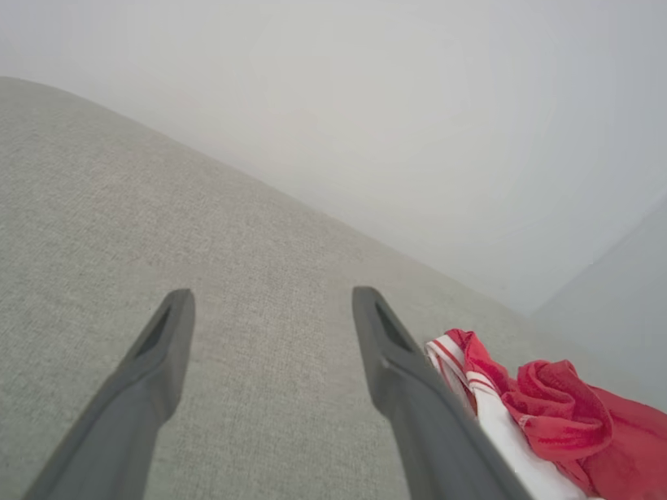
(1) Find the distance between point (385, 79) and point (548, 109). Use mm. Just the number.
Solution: 268
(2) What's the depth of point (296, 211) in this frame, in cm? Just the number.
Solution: 45.7
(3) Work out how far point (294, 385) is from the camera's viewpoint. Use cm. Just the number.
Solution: 25.2
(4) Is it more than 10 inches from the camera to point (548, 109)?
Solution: Yes.
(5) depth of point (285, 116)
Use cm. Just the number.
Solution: 65.4
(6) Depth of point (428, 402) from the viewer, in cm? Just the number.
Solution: 7.3
